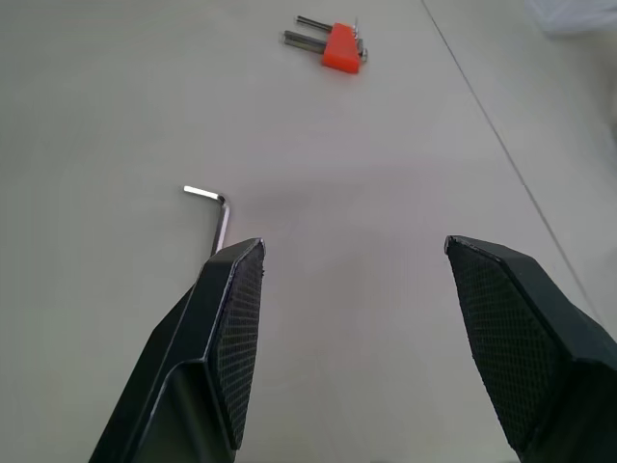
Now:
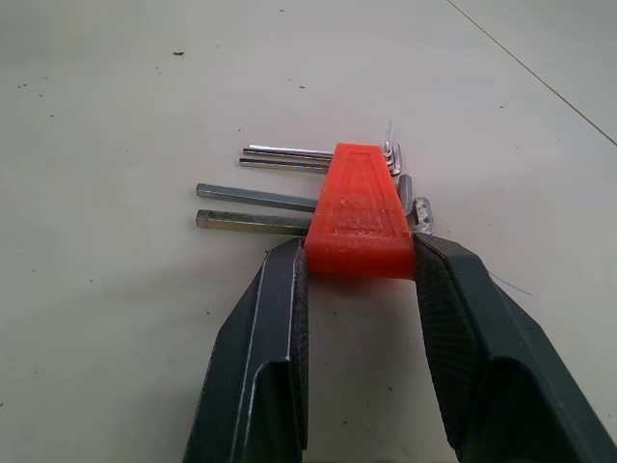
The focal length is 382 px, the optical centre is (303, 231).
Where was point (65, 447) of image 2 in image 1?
[224, 105]
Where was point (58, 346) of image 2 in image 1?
[216, 82]
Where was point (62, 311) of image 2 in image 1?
[214, 73]
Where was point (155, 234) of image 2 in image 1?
[241, 57]
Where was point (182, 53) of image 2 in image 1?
out of view
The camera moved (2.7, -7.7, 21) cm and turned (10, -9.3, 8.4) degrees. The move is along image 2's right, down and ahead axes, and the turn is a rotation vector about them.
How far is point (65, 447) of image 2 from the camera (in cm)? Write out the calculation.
Match in image 1: (224, 105)
Lens distortion: small
With the camera's turn undone = (224, 105) rotated by (-10, 9.3, -8.4) degrees = (277, 185)
Disparity in y = 185 − 447 = -262 px
Pixels from centre = 185 − 231 = -46 px
Depth = (focal length × move down − pixels from centre × move ahead) ÷ disparity = (382 × (-7.7) − (-46) × 21) ÷ (-262) = (-2941.4 − (-966)) ÷ (-262) = -1975.4 ÷ (-262) = 7.5 cm
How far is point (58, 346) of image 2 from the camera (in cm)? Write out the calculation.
Match in image 1: (216, 82)
Lens distortion: small
With the camera's turn undone = (216, 82) rotated by (-10, 9.3, -8.4) degrees = (267, 166)
Disparity in x = 267 − 58 = 209 px
Pixels from centre = 267 − 303 = -36 px
Depth = (focal length × move right − pixels from centre × move ahead) ÷ disparity = (382 × 2.7 − (-36) × 21) ÷ 209 = (1031.4 − (-756)) ÷ 209 = 1787.4 ÷ 209 = 8.6 cm
